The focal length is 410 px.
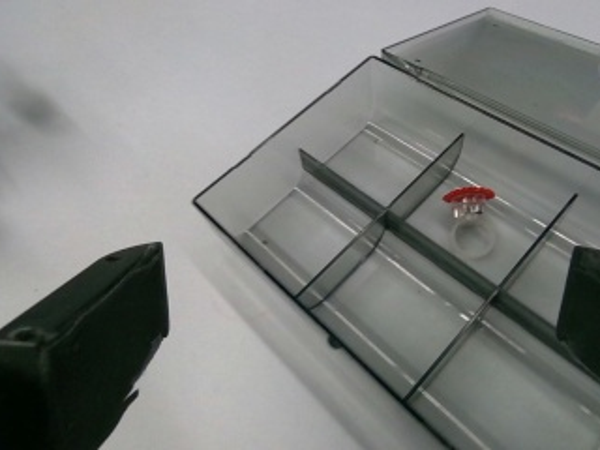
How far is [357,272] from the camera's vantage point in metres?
0.20

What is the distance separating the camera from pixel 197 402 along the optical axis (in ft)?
0.60

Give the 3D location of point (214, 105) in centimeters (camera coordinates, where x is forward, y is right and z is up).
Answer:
(28.7, -5.9, 8.3)

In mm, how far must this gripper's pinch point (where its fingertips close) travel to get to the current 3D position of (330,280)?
77

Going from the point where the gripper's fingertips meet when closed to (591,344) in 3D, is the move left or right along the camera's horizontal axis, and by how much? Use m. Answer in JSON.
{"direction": "right", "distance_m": 0.043}

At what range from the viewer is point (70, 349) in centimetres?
6.0

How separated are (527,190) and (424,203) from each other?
5.1 cm

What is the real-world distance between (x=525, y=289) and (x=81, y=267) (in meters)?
0.23

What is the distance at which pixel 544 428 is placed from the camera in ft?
0.49

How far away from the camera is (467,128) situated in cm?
20.0

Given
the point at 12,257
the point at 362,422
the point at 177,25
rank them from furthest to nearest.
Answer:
the point at 177,25 → the point at 12,257 → the point at 362,422

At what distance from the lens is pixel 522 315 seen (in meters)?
0.16

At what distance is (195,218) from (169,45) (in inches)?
7.09

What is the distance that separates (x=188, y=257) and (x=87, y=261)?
0.06 m

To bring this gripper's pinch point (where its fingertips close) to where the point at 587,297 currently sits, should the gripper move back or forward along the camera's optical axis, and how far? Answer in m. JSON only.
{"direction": "back", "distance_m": 0.036}

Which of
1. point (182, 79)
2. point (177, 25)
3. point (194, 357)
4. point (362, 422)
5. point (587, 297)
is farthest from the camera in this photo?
point (177, 25)

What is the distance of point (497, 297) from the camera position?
6.47 inches

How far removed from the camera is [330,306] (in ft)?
0.63

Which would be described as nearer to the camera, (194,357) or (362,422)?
(362,422)

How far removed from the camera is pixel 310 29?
309 mm

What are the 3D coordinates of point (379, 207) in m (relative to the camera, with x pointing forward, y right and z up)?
(0.205, 0.041, 0.009)

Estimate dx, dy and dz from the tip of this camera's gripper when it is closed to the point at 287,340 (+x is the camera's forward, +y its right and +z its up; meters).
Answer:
(0.078, -0.020, -0.047)

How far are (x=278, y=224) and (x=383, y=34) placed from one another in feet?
0.54

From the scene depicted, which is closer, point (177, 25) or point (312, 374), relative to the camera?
point (312, 374)

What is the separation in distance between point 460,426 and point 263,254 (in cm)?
11.9

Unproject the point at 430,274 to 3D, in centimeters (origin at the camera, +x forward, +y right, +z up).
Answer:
(18.9, 6.1, -2.3)
